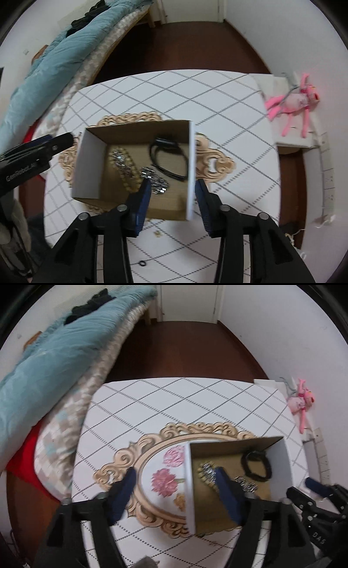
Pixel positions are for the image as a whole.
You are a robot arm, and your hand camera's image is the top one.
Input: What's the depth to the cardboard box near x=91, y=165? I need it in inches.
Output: That's 7.9 in.
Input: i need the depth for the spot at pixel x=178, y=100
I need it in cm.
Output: Approximately 25.9 cm.
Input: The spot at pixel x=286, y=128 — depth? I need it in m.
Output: Depth: 0.441 m.
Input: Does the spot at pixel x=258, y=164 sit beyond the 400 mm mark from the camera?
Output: No.
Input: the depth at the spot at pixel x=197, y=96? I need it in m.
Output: It's roughly 0.256 m from the lens.
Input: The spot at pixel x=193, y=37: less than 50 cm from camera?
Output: No.
